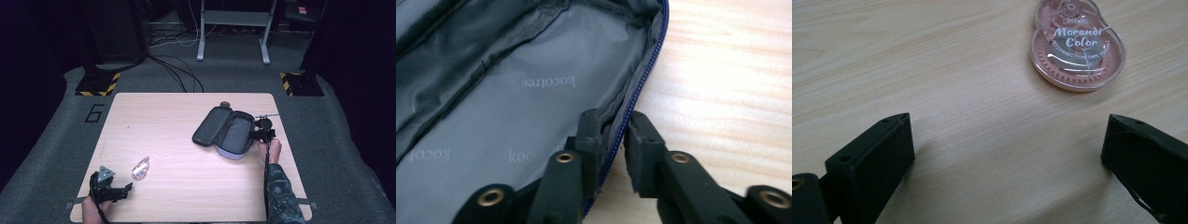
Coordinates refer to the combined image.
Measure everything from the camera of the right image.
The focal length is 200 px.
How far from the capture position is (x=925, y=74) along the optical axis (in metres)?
0.122

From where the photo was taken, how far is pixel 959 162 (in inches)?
3.88

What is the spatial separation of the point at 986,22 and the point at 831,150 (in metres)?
0.120

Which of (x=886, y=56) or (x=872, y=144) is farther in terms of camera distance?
(x=886, y=56)

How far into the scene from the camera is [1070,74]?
112 millimetres

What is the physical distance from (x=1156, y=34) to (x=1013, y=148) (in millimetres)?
127

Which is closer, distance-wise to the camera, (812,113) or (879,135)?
(879,135)

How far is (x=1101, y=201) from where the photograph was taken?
0.091m

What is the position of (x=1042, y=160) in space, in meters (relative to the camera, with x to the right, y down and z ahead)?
(0.026, 0.024, 0.099)

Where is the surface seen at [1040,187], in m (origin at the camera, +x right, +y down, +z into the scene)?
(0.023, 0.035, 0.093)

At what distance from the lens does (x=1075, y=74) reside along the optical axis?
111mm

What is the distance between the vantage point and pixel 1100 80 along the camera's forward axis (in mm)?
111

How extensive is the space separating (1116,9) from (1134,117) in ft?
0.286

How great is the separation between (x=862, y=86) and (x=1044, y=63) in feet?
0.351

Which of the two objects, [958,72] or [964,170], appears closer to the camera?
[964,170]

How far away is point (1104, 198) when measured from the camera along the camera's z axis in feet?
0.299

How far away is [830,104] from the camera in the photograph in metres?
0.113
